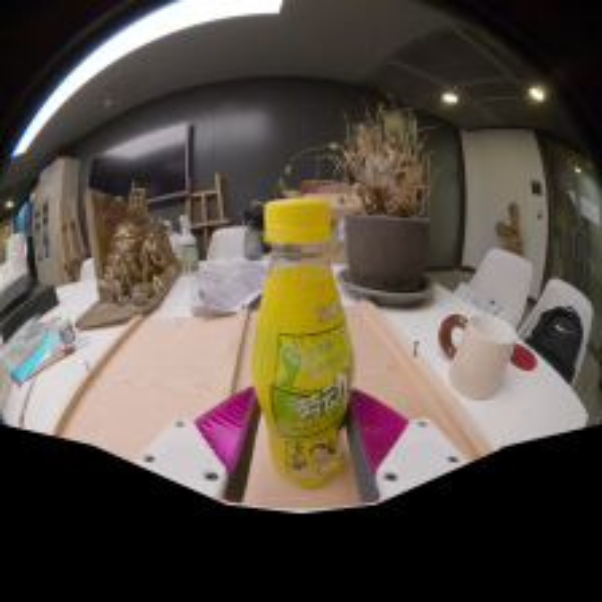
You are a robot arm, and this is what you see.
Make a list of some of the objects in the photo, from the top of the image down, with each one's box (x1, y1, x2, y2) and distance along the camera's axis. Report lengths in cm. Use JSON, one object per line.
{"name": "potted dried plant", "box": [320, 102, 435, 293], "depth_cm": 52.9}
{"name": "black television", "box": [89, 124, 191, 204], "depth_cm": 187.1}
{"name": "wooden easel", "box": [185, 172, 228, 253], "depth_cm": 224.6}
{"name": "bronze sculpture", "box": [75, 183, 180, 331], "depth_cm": 57.0}
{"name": "clear spray bottle", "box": [180, 215, 199, 274], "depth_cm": 78.2}
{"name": "white chair", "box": [207, 226, 245, 261], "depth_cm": 173.7}
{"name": "crumpled white paper", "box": [191, 258, 269, 314], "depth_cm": 67.5}
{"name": "beige ceramic mug", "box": [438, 314, 516, 400], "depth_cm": 22.7}

